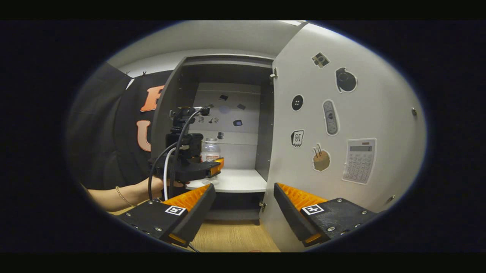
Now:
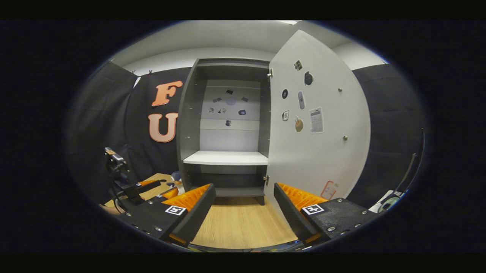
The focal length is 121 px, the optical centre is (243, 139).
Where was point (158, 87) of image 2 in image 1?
[149, 90]
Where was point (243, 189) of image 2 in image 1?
[236, 213]
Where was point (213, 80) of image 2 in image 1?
[206, 83]
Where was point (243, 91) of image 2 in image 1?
[239, 97]
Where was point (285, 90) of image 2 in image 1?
[298, 97]
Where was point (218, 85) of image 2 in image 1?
[210, 90]
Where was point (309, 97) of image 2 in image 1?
[341, 112]
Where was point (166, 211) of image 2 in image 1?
on the gripper
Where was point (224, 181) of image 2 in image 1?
[215, 202]
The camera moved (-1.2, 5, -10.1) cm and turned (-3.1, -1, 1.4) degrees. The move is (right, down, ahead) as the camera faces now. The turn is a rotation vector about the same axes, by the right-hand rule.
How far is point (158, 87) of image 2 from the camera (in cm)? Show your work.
Match in image 1: (149, 90)
Lens distortion: too large to triangulate
Estimated depth ≈ 71.2 cm
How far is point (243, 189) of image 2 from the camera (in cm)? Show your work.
Match in image 1: (236, 213)
Lens distortion: too large to triangulate
Estimated depth ≈ 52.1 cm
